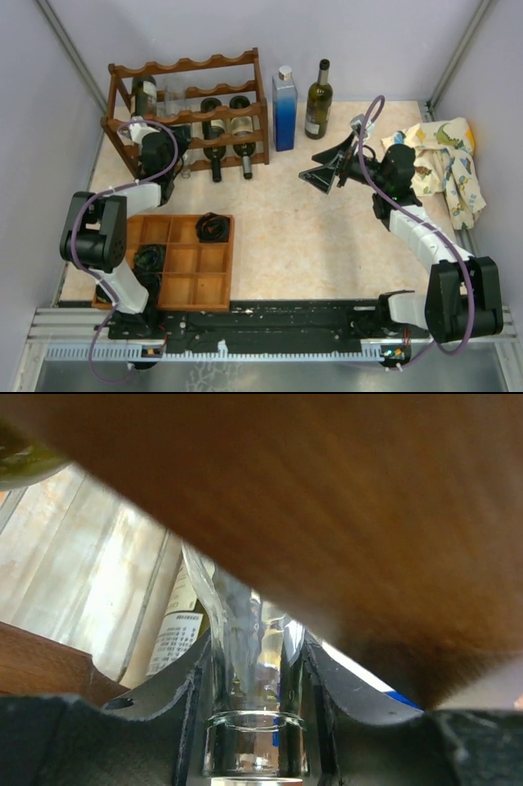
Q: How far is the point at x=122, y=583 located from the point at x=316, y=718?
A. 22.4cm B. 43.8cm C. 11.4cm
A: A
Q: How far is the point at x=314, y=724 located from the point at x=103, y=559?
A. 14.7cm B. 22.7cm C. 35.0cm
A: B
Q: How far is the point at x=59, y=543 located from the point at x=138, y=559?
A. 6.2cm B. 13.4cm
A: A
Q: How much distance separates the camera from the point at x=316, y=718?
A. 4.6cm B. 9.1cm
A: B
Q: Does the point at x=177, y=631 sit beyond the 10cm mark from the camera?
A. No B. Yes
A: B
